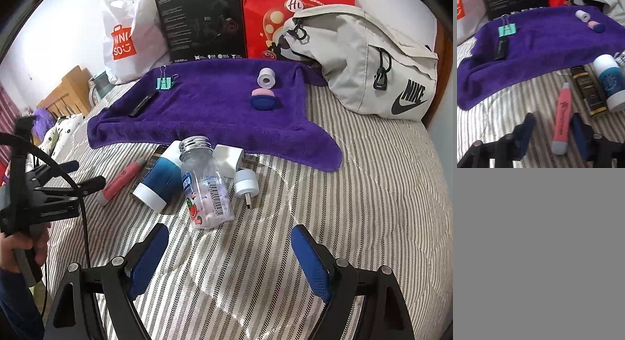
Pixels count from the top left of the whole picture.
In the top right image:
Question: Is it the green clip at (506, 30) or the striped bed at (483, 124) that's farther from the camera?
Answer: green clip

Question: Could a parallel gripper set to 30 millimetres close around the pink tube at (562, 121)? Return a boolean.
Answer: True

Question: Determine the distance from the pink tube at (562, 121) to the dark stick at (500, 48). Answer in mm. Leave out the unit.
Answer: 171

